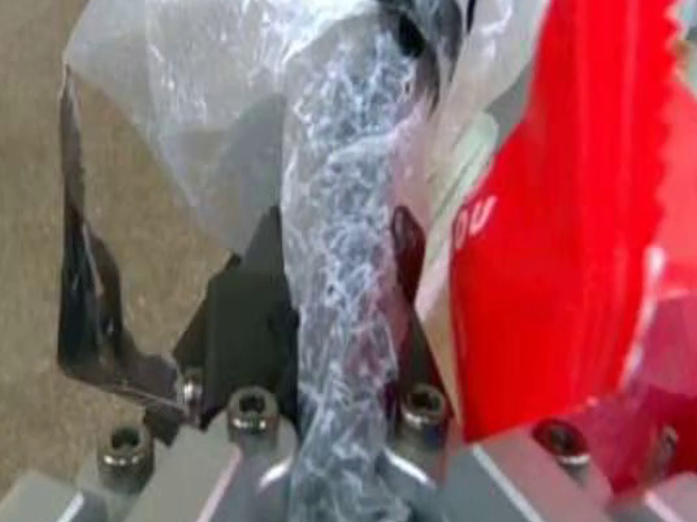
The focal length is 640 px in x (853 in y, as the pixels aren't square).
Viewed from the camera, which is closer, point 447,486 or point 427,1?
point 447,486

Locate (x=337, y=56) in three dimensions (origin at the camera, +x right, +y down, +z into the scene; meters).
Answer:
(-0.002, -0.028, 0.116)

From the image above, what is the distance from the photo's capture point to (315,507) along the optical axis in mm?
99

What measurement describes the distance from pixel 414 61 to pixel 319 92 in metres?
0.017

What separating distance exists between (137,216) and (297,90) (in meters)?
0.480

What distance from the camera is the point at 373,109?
0.382 ft

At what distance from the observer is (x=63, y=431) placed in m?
0.430

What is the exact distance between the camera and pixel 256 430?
97mm

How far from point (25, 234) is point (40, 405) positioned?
0.468 feet

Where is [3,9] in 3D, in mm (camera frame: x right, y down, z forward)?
(-407, -225, 697)

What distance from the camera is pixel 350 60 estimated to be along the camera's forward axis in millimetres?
116

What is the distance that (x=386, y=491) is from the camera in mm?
102

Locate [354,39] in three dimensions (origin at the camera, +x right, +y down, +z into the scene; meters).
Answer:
(0.001, -0.030, 0.116)

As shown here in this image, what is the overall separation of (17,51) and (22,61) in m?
0.016

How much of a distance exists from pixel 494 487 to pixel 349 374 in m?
0.028

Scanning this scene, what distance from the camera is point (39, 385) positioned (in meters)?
0.447

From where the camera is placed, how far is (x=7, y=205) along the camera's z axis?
536 millimetres

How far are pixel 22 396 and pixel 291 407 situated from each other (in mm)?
408

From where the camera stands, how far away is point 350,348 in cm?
10.7
